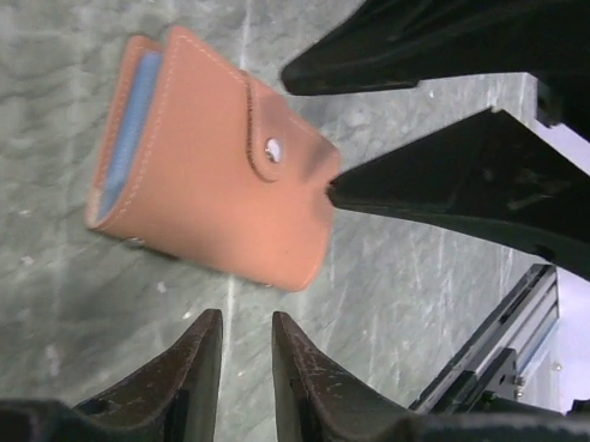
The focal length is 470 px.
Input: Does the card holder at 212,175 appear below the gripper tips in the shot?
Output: No.
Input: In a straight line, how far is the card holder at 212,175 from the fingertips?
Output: Close to 5.7 cm.
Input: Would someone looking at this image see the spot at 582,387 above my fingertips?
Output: No.
